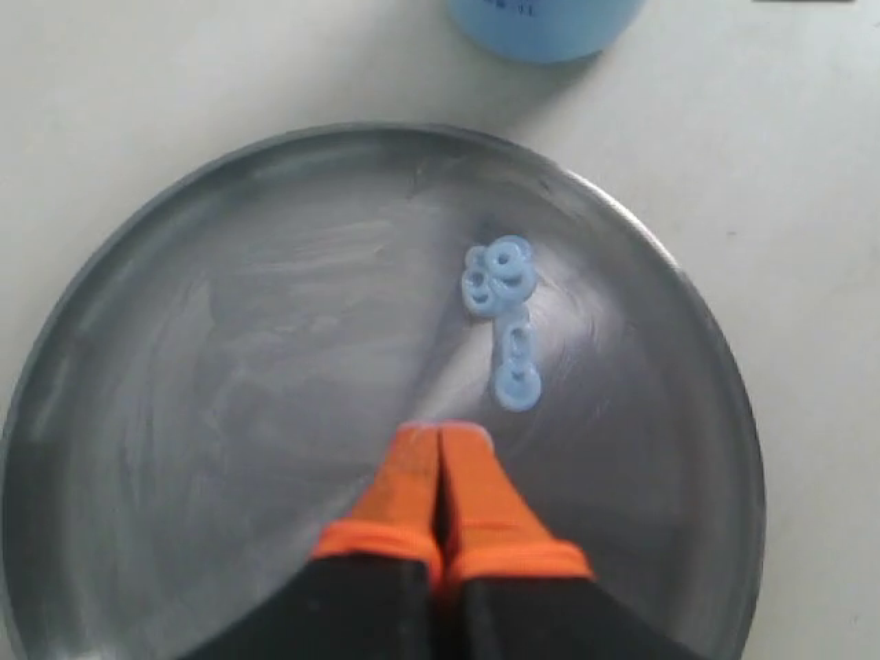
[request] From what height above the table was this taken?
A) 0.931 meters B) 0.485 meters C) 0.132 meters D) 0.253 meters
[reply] D)
